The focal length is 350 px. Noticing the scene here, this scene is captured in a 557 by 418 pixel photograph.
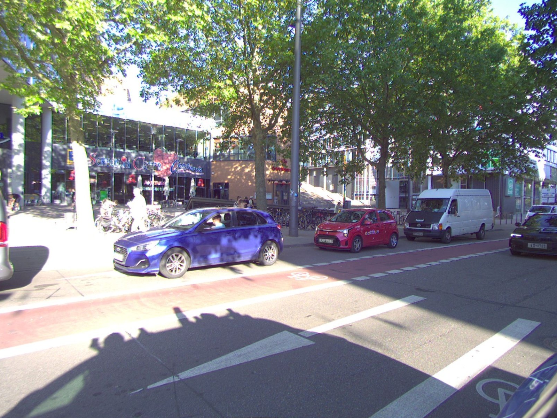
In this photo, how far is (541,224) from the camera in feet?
39.8

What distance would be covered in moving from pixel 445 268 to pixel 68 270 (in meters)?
8.89

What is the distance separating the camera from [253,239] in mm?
8527

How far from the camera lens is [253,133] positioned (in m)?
18.6

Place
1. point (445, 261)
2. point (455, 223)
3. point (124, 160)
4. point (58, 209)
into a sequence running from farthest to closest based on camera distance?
point (124, 160) → point (58, 209) → point (455, 223) → point (445, 261)

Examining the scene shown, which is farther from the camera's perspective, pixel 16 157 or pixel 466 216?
pixel 16 157

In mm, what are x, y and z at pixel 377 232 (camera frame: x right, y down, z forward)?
(3518, 813, 12522)

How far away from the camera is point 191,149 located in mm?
48450

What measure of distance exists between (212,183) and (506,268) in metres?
40.1

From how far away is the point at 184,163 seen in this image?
4368cm

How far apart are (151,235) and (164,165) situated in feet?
122

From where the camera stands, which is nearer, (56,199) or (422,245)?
(422,245)

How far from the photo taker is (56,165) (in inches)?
1355

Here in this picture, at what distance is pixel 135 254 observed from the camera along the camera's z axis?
678 cm

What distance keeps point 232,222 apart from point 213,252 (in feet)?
2.83

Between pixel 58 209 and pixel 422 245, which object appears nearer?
pixel 422 245

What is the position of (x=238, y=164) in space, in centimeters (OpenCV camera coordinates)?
(-523, -562, 4490)

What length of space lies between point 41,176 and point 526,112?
4329 centimetres

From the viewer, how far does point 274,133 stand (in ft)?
60.2

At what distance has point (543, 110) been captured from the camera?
1092 inches

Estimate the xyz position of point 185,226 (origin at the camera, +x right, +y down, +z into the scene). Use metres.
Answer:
(-2.11, 0.37, 7.68)

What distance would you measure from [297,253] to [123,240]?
5535 mm

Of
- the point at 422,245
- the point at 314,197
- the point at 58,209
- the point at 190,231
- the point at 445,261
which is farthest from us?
the point at 314,197
